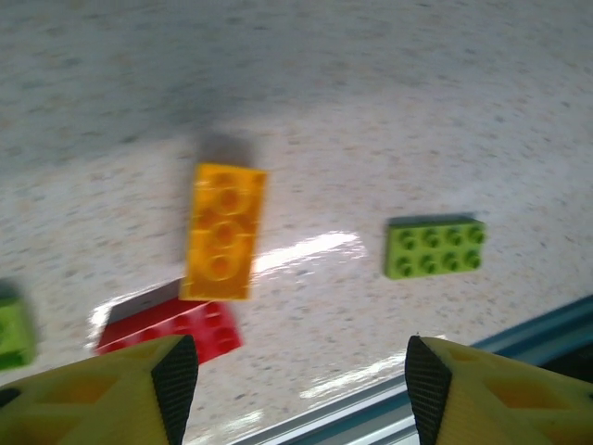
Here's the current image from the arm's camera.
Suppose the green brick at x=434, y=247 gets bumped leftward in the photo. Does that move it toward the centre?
Yes

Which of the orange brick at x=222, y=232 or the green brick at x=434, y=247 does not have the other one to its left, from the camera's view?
The orange brick

